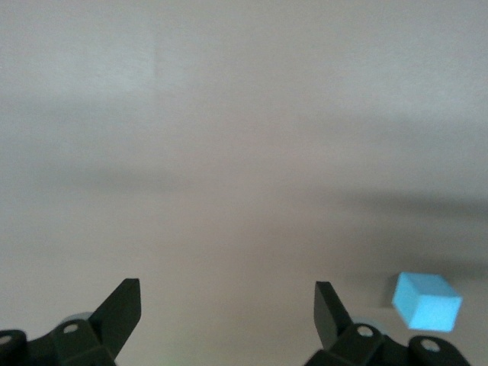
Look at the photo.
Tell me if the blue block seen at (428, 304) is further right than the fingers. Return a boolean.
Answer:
True
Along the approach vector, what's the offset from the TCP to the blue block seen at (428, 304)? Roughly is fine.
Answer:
It's 10 inches.
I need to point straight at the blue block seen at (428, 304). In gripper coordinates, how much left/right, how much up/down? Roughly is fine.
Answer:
You'd move 11 inches to the right and 5 inches down.
